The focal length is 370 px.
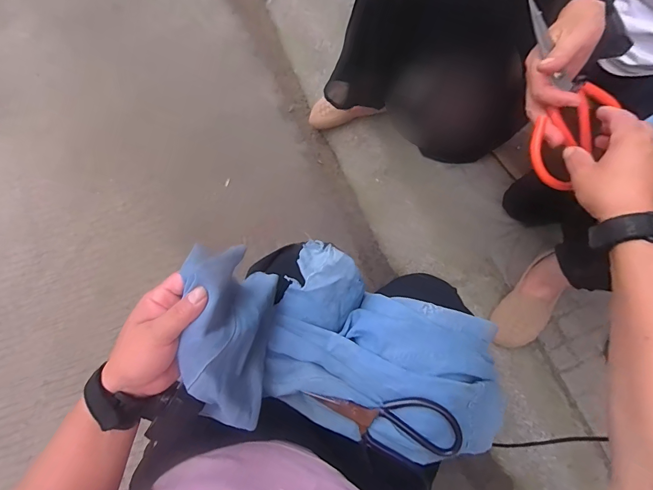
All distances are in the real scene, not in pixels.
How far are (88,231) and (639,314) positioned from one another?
1088 millimetres

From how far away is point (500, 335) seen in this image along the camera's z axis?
82.9 cm

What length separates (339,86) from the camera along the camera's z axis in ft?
2.419

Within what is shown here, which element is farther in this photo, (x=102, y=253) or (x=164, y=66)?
(x=164, y=66)

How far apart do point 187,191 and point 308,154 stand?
34.2cm

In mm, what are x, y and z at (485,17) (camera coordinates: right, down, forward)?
(311, -448, 767)

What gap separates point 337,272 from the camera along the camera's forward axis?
482mm

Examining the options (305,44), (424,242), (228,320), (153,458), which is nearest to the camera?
(228,320)

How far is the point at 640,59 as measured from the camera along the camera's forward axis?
0.573m

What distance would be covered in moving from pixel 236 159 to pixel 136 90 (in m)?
0.322

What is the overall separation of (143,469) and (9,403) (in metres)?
0.622

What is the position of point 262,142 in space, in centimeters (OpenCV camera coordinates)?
(-17.5, -27.9, 100.6)

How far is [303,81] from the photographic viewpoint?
106.4 cm

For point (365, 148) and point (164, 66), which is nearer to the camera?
point (365, 148)

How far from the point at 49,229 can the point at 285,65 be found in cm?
80.5

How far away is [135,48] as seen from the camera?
1.102 meters

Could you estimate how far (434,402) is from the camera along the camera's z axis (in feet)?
1.489

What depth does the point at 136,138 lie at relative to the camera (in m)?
0.975

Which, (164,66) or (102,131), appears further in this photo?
(164,66)

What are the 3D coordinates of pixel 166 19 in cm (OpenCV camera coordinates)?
(-49.3, -69.5, 111.4)

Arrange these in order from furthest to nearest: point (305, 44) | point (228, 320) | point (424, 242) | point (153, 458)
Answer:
point (305, 44), point (424, 242), point (153, 458), point (228, 320)

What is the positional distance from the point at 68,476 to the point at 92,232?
2.582ft

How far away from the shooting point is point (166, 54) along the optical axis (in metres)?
1.113
